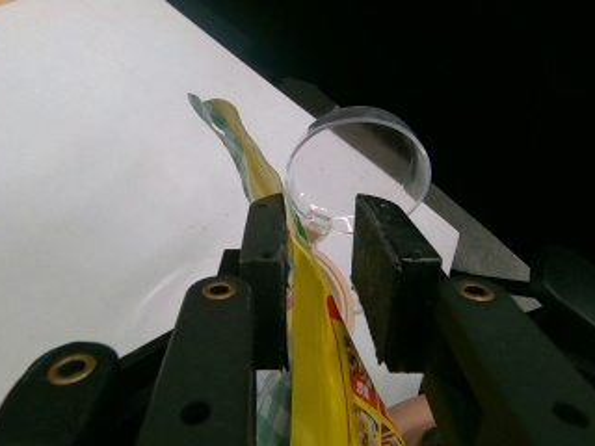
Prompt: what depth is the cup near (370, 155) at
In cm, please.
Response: It's roughly 22.5 centimetres from the lens.

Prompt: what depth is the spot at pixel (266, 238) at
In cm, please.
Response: It's roughly 8.7 centimetres from the lens.

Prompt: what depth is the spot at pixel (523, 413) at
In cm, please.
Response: It's roughly 5.0 centimetres from the lens.

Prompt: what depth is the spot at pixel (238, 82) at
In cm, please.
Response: It's roughly 44.3 centimetres from the lens.

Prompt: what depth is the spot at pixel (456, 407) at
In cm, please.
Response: It's roughly 7.0 centimetres from the lens.

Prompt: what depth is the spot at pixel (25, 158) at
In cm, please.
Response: It's roughly 29.1 centimetres from the lens.

